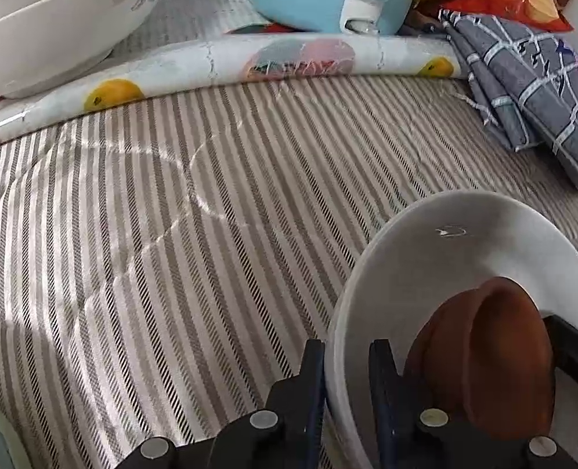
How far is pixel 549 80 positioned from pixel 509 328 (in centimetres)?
28.9

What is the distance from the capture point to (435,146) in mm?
228

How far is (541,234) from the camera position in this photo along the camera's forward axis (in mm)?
120

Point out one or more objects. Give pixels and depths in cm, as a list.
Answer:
- saucer [491, 356]: 11.2 cm

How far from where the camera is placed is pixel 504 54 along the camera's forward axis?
218 mm

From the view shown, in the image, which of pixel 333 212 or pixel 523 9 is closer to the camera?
pixel 333 212

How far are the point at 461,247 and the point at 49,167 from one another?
218 mm

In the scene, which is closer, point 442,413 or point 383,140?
point 442,413

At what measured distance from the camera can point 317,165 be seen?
19.8 cm

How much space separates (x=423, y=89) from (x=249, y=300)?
22.6cm

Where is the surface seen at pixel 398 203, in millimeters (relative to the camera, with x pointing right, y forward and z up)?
(61, 194, 18)

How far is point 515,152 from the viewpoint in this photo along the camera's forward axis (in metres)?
0.247

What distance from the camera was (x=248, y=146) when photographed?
0.197 metres

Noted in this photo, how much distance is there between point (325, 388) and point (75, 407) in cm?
10.7

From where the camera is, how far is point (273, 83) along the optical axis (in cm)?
23.2

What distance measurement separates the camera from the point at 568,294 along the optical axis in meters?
0.117

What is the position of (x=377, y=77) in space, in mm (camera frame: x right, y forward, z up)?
(66, 258, 126)
